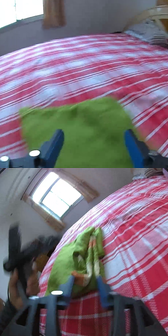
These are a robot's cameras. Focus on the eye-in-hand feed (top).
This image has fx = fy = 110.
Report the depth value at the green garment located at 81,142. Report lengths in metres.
0.196 metres.
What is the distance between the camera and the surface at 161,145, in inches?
6.9 inches.
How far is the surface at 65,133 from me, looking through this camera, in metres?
0.211 metres.
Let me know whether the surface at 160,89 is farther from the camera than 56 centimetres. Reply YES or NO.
NO.
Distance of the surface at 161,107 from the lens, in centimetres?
27.0 centimetres.
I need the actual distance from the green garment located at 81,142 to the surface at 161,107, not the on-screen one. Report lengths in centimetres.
25.2 centimetres.
